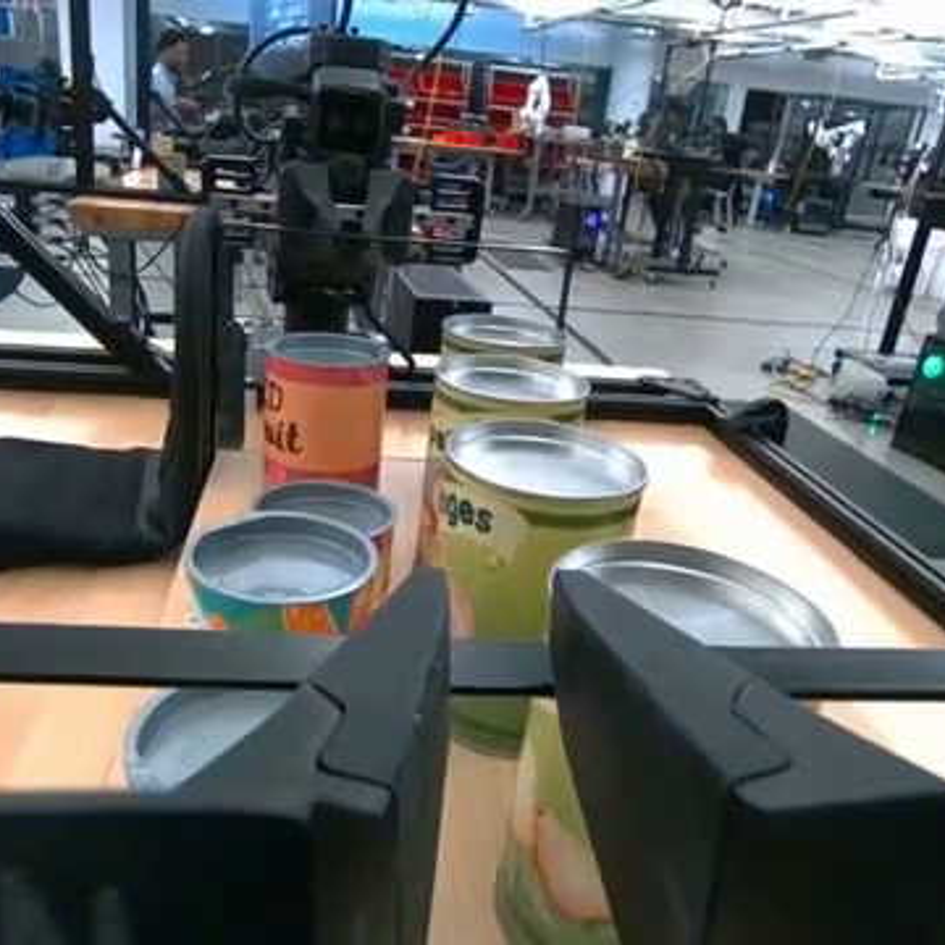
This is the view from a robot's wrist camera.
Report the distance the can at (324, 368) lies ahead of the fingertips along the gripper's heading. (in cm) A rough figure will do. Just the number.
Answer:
30
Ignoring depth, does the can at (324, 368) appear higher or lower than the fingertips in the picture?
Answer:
higher
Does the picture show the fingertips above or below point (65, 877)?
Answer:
above
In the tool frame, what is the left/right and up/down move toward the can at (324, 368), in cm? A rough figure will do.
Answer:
left by 6, down by 4
